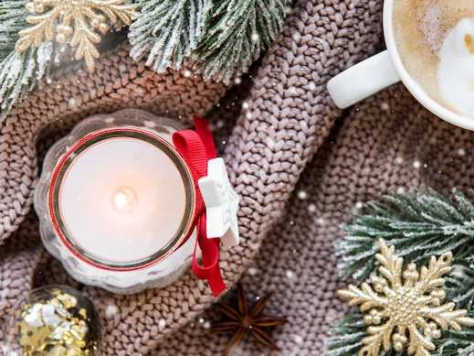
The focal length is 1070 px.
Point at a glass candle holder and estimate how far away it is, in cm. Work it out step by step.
Location: (118, 202)
Edges: (107, 114), (131, 292)
Span in the image = √((131 - 107)² + (292 - 114)²) = 180 px
Real span ≈ 8.2 cm
Depth = focal length × real span / span in the image = 1070 × 8.2 / 180 = 48.7 cm
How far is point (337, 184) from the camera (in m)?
0.51
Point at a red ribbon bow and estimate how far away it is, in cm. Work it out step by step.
Location: (198, 167)
Edges: (193, 116), (215, 296)
Span in the image = √((215 - 193)² + (296 - 116)²) = 181 px
Real span ≈ 7.7 cm
Depth = focal length × real span / span in the image = 1070 × 7.7 / 181 = 45.5 cm
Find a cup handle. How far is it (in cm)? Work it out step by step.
Location: (363, 80)
Edges: (331, 96), (392, 64)
Span in the image = √((392 - 331)² + (96 - 64)²) = 69 px
Real span ≈ 3.0 cm
Depth = focal length × real span / span in the image = 1070 × 3.0 / 69 = 46.5 cm
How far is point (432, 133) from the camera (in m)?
0.52
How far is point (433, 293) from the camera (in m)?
0.48
